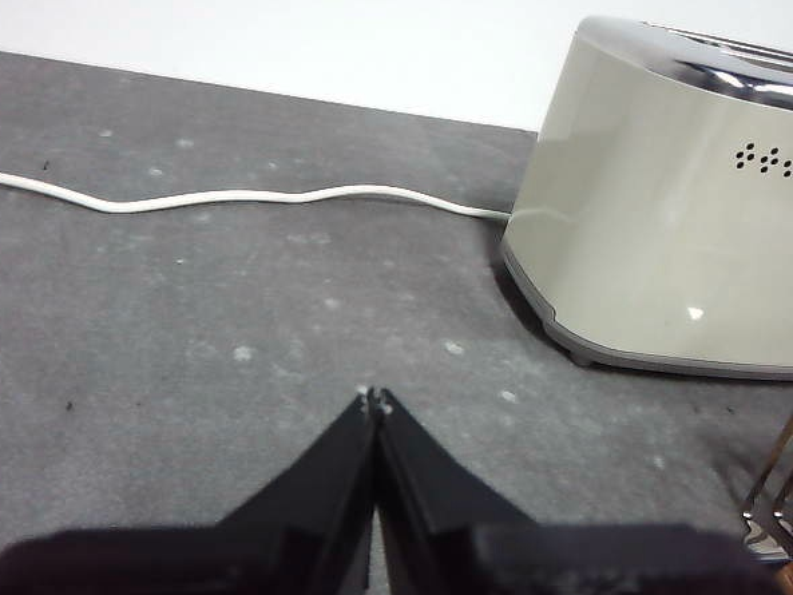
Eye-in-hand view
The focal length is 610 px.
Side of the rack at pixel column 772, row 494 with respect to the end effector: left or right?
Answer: The side of the gripper that the rack at pixel column 772, row 494 is on is the right.
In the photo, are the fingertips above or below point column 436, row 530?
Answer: The fingertips appear above point column 436, row 530 in the photo.
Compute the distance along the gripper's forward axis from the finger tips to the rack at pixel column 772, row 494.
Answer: The axial distance from the jaws to the rack at pixel column 772, row 494 is 13.9 centimetres.
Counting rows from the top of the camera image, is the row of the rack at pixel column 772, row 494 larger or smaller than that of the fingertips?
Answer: The row number is larger for the rack at pixel column 772, row 494.
